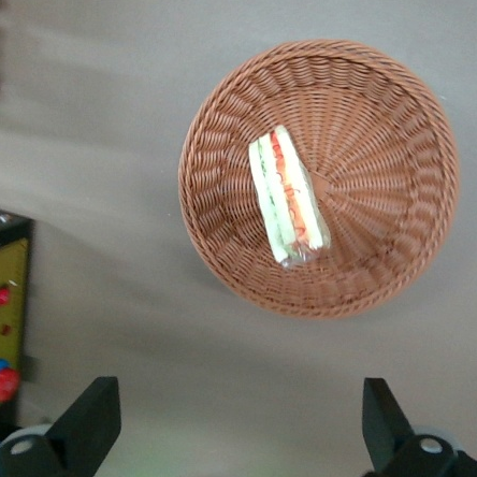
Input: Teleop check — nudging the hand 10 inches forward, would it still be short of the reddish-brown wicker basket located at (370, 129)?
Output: Yep.
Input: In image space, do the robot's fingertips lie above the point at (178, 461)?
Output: Yep.
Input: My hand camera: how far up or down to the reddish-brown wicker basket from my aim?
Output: Up by 5.3 inches.
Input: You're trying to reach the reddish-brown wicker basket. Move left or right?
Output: Right.
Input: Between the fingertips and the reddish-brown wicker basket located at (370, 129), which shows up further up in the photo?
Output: The reddish-brown wicker basket located at (370, 129).
